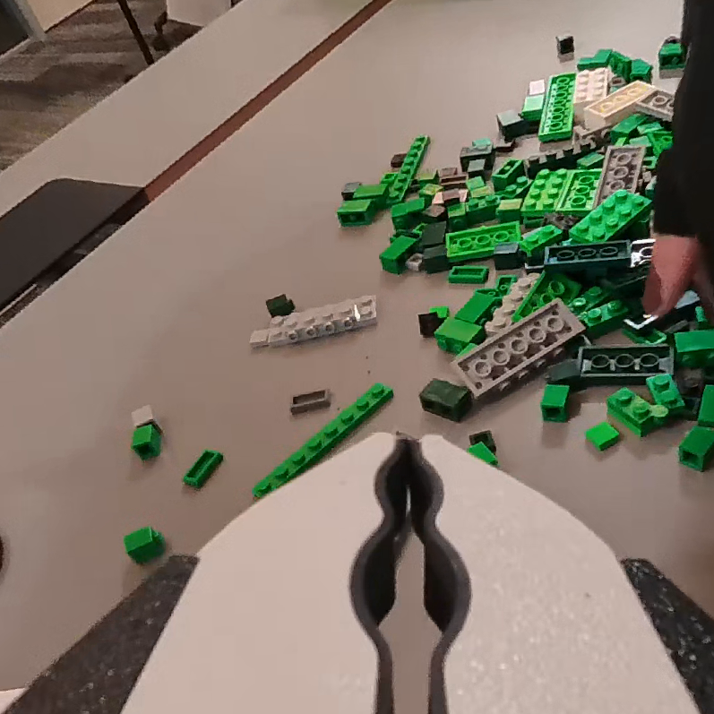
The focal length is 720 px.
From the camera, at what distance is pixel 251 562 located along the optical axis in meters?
0.093

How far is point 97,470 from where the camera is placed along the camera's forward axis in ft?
0.957

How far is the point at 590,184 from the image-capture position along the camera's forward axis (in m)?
0.333

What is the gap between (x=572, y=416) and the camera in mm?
240

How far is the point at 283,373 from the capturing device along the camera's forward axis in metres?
0.304

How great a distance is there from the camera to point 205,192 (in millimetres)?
455

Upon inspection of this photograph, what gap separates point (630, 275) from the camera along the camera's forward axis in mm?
270
